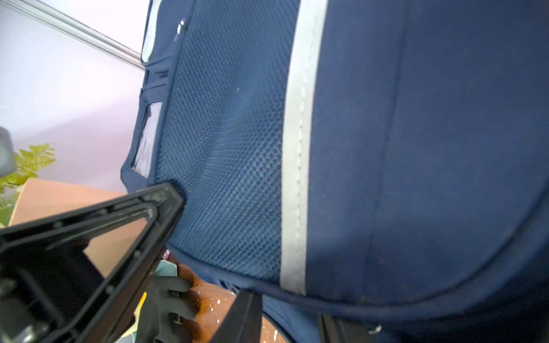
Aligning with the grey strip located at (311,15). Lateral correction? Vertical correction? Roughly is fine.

10 millimeters to the right / 101 millimeters up.

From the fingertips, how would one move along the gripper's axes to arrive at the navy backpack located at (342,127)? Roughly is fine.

19 millimeters to the right / 73 millimeters up / 7 millimeters back.

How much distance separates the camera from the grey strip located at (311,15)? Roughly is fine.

57 millimeters.

